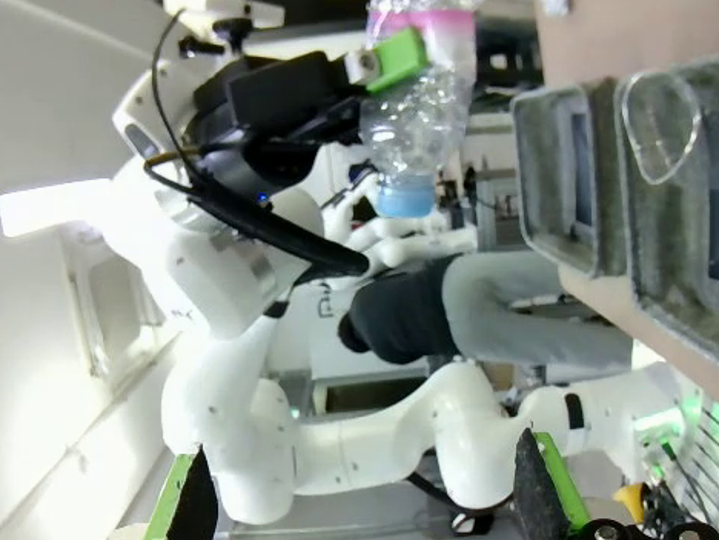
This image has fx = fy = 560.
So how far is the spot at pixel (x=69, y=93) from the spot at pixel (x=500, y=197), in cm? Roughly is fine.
Around 233 centimetres.
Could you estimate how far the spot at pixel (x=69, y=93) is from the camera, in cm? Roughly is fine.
Estimated at 274 centimetres.
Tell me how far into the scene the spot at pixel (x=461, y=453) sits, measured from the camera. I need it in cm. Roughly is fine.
Estimated at 72 centimetres.
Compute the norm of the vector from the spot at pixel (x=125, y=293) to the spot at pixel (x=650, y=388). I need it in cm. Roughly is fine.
Just about 309 centimetres.
